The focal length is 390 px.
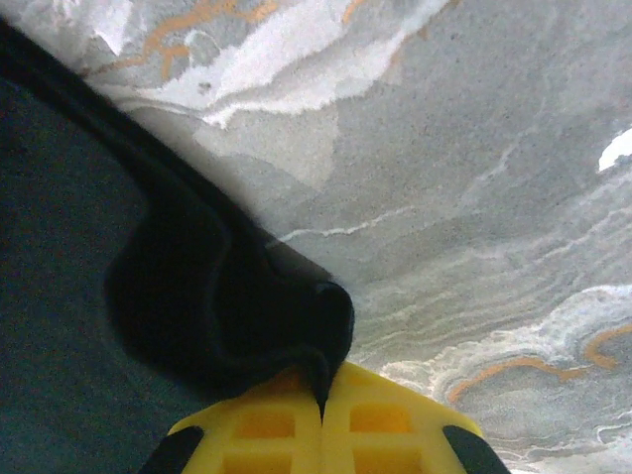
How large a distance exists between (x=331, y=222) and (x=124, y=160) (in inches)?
1.85

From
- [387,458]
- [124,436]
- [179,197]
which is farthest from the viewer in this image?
[124,436]

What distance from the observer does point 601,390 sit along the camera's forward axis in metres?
0.082

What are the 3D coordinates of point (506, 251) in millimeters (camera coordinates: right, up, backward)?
(35, -3, -72)

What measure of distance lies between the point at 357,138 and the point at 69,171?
6.8 centimetres

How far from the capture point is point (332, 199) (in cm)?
7.6

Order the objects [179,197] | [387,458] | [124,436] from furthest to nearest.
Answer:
[124,436] > [179,197] > [387,458]

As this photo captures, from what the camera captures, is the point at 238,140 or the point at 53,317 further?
the point at 53,317

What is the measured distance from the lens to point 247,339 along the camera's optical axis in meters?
0.100

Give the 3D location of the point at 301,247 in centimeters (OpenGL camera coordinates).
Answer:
(-0.3, -0.2, -8.5)

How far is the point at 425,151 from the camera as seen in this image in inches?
2.60

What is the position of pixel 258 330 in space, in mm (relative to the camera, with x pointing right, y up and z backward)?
(-15, -24, -98)

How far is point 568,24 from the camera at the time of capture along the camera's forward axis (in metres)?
0.052

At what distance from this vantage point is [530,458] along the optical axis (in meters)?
0.100

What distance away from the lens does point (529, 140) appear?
61 millimetres

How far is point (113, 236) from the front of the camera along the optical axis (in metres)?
0.097

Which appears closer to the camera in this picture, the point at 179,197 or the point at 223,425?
the point at 223,425

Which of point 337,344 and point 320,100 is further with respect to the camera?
point 337,344

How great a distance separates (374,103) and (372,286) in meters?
0.039

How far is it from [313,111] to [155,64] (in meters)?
0.031

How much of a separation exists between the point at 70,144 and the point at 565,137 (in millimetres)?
96

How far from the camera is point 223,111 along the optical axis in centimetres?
7.3

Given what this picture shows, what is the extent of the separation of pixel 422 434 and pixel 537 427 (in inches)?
2.05
